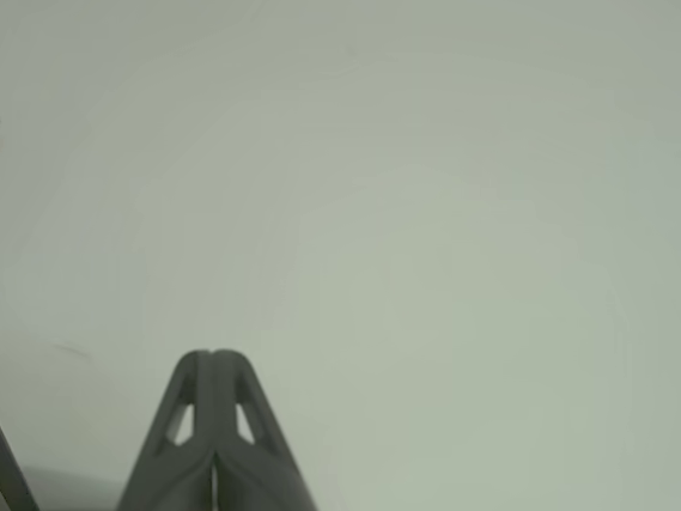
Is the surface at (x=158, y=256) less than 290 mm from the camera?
No.
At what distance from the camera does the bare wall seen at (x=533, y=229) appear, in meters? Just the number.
0.594
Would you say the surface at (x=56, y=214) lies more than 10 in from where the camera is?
Yes.
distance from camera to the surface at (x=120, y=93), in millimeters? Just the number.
514
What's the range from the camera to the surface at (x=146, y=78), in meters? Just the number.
0.508
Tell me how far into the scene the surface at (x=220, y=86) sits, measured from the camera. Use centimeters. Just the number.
52.0
